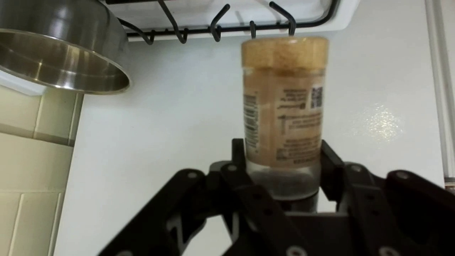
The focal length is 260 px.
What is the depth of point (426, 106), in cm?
39.4
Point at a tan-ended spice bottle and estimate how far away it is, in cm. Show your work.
Position in the image: (285, 60)
Endpoints: (284, 37), (284, 200)
Span in pixels = 200 - 37 = 163 px
Real span ~ 7.8 cm
Depth = focal length * real span / span in pixels = 260 * 7.8 / 163 = 12.4 cm
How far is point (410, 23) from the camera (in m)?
0.414
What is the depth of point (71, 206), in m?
0.515
